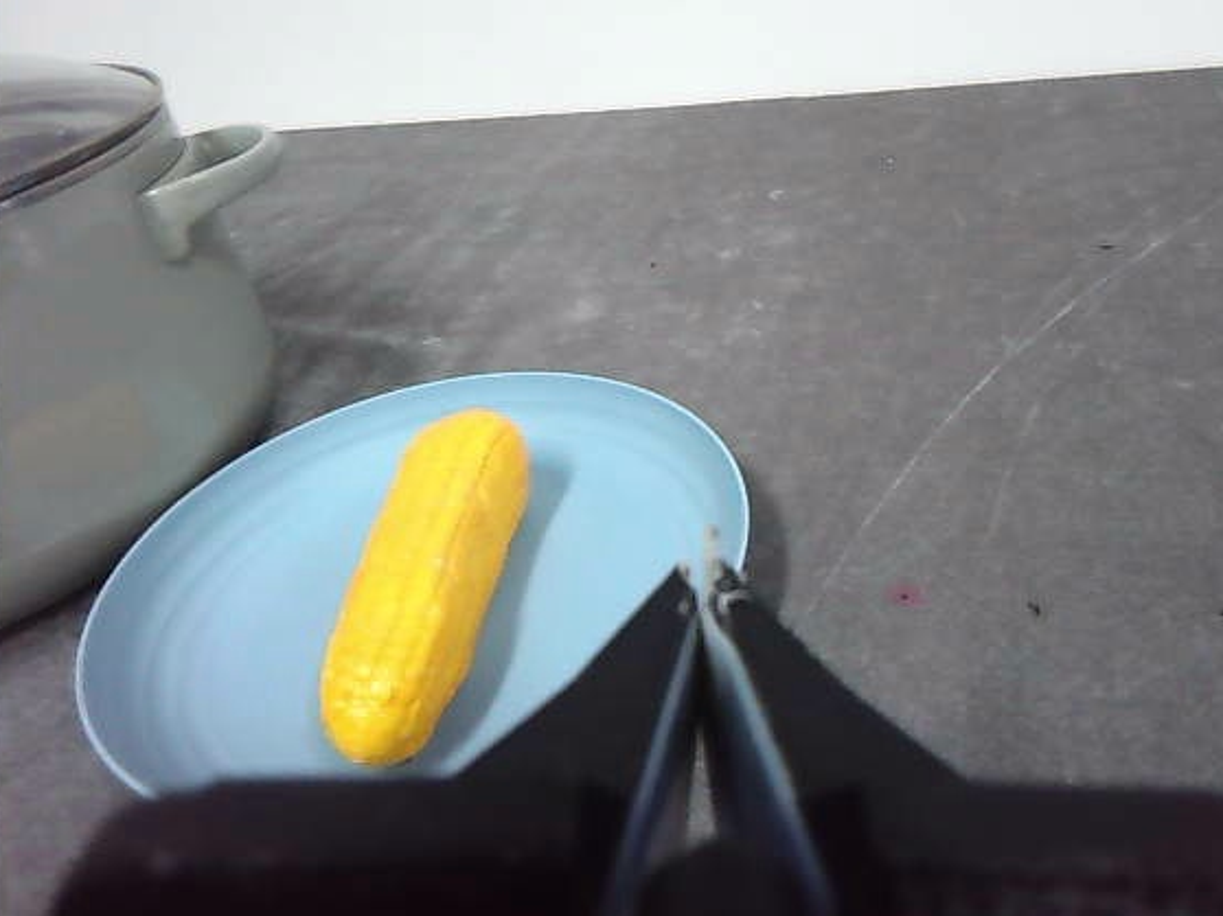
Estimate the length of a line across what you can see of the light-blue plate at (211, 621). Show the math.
Actual size ≈ 20.0 cm
Edge pixels: (121, 777), (651, 392)
Size in pixels = √((651 - 121)² + (777 - 392)²) = 655 px
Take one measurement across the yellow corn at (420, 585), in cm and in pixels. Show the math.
Actual size ≈ 3.7 cm
Edge pixels: (361, 564), (485, 608)
Size in pixels = √((485 - 361)² + (608 - 564)²) = 132 px
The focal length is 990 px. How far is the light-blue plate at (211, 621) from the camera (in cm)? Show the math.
Distance = focal length · actual size / size in pixels = 990 · 20.0 / 655 = 30.2 cm
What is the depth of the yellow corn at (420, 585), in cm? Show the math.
Distance = focal length · actual size / size in pixels = 990 · 3.7 / 132 = 27.8 cm
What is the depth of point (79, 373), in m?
0.306
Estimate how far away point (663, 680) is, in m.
0.096
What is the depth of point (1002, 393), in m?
0.385
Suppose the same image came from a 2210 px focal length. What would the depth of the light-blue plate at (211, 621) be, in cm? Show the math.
Distance = focal length · actual size / size in pixels = 2210 · 20.0 / 655 = 67.5 cm
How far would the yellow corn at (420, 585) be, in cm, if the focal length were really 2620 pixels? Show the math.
Distance = focal length · actual size / size in pixels = 2620 · 3.7 / 132 = 73.4 cm
